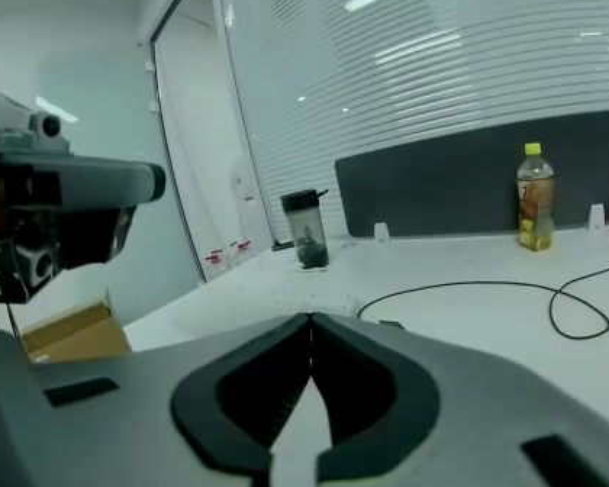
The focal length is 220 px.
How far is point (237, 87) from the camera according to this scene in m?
0.739

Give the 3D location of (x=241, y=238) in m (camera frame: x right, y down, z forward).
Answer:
(-0.648, -0.044, 2.210)

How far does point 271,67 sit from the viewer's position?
0.621 m

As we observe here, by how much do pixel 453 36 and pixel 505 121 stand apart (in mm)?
239

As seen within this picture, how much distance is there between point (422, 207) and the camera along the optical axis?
0.502 metres

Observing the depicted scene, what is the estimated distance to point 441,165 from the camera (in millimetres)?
436

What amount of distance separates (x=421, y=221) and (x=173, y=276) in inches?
63.32

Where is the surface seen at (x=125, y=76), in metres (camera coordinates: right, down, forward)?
(-1.324, -1.150, 1.027)

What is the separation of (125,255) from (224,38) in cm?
140.6

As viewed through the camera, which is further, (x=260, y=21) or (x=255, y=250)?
(x=255, y=250)

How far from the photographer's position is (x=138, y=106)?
1.153 metres

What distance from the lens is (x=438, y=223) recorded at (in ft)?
1.625

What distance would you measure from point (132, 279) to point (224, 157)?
4.553ft

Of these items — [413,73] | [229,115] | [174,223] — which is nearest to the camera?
[413,73]

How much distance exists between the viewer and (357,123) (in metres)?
0.550

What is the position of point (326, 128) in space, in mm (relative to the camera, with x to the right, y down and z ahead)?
(69, -352, 606)

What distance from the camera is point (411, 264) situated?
0.446 metres

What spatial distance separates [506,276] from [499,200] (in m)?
0.198

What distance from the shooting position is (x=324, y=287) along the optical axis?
1.510ft

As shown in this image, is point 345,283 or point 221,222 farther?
point 221,222

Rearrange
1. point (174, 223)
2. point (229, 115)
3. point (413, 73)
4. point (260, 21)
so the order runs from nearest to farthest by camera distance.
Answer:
point (413, 73), point (260, 21), point (174, 223), point (229, 115)

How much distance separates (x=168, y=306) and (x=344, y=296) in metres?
0.444
